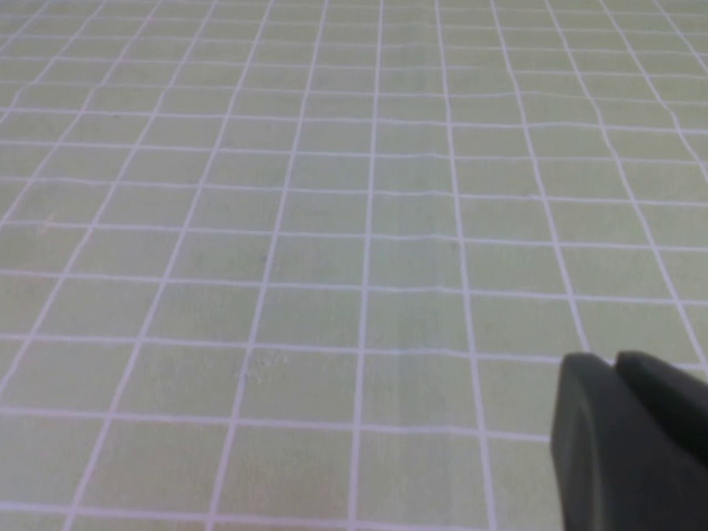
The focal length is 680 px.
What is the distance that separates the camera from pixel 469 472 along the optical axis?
25.4 centimetres

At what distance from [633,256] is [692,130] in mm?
152

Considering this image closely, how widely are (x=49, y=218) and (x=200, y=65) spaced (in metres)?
0.202

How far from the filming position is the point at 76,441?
26.3 cm

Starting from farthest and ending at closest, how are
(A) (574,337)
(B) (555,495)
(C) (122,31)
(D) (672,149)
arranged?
(C) (122,31), (D) (672,149), (A) (574,337), (B) (555,495)

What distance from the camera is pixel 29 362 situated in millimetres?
294

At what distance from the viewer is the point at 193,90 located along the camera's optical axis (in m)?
0.492

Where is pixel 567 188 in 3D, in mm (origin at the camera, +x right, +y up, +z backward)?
(124, 44, -399)

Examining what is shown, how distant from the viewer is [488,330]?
1.019 feet

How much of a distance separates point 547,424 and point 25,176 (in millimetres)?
321

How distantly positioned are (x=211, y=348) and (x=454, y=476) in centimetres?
11.8

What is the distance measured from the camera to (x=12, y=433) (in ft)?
0.873

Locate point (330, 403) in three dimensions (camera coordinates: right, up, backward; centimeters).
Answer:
(-0.9, -5.6, -27.8)

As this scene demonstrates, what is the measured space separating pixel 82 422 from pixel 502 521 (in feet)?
0.539

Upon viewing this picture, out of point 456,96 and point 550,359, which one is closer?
point 550,359

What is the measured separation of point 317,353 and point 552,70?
1.091ft

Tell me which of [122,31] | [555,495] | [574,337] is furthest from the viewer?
[122,31]

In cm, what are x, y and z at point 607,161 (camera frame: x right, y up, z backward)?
(15.4, 6.3, -42.2)

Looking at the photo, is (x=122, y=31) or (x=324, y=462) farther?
(x=122, y=31)

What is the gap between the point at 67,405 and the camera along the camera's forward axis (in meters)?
0.277

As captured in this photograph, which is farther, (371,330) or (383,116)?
(383,116)

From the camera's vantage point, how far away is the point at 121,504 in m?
0.243

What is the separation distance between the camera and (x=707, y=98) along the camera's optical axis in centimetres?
48.6
